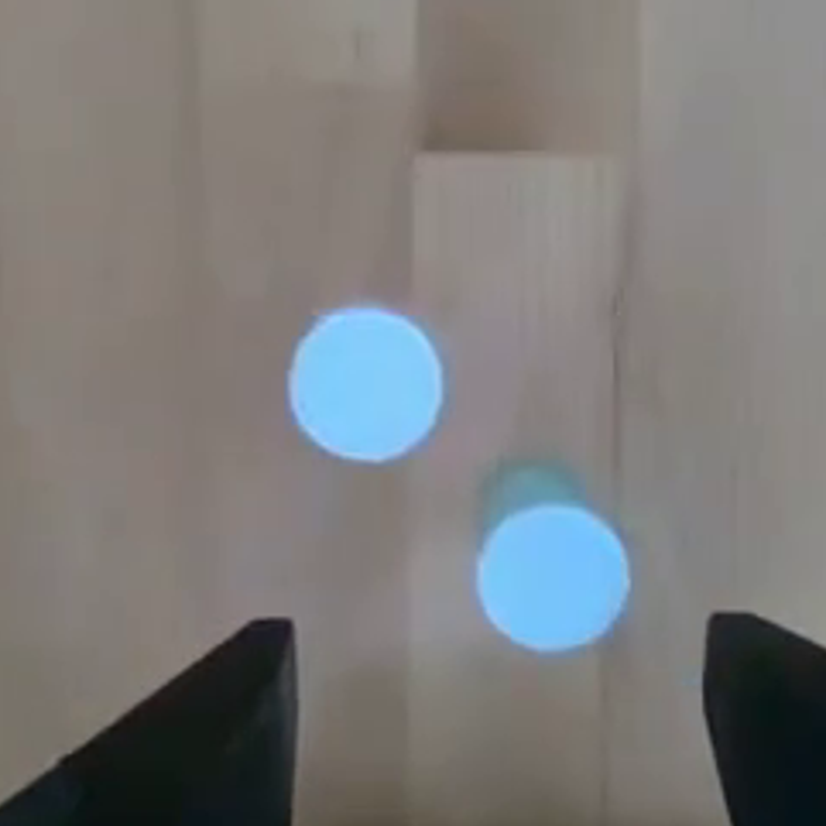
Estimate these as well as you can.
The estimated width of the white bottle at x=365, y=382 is 2.6 centimeters.
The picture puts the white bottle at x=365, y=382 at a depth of 18.7 centimeters.
